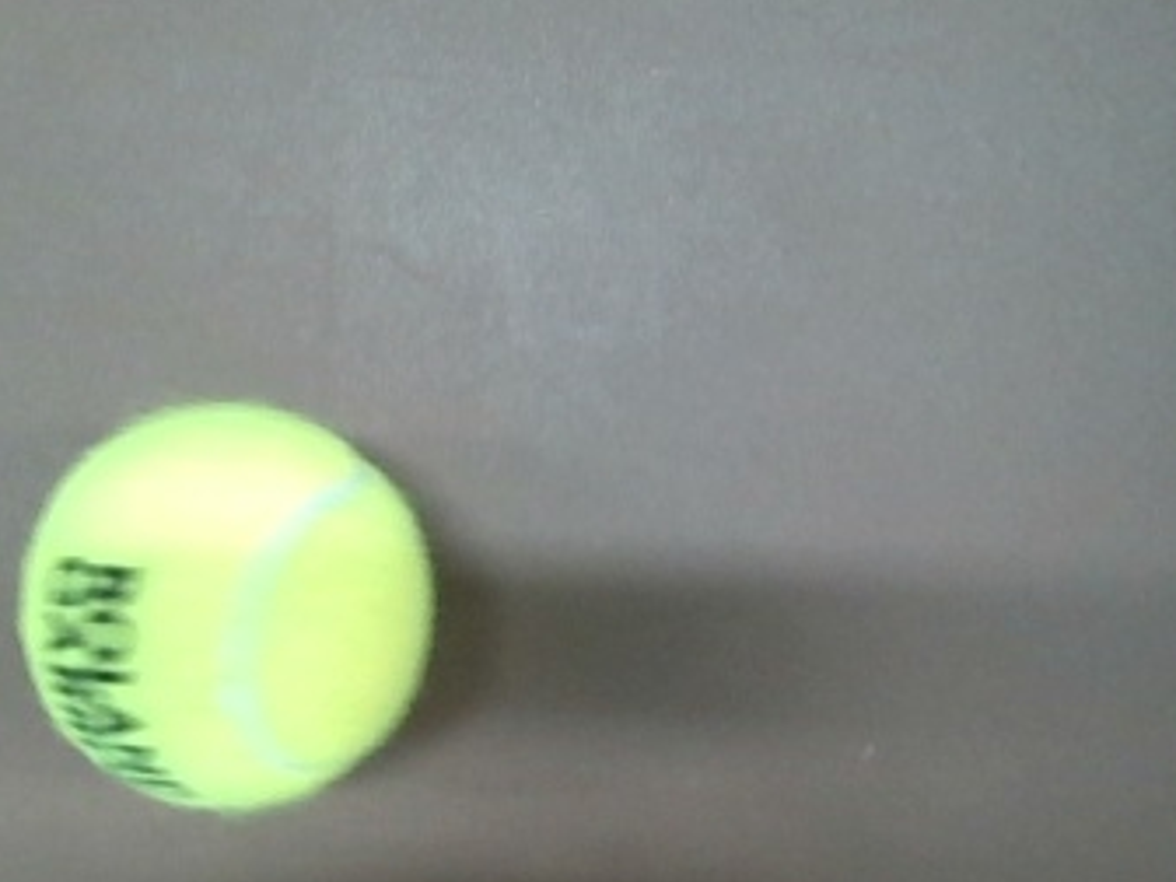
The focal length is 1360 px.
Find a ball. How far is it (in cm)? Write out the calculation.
Location: (225, 572)
Opposite edges: (80, 752), (370, 462)
Span in the image = √((370 − 80)² + (752 − 462)²) = 410 px
Physical span ≈ 6.7 cm
Depth = focal length × physical span / span in the image = 1360 × 6.7 / 410 = 22.2 cm
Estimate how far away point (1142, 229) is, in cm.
25.3
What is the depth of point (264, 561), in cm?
21.3
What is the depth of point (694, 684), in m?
0.264
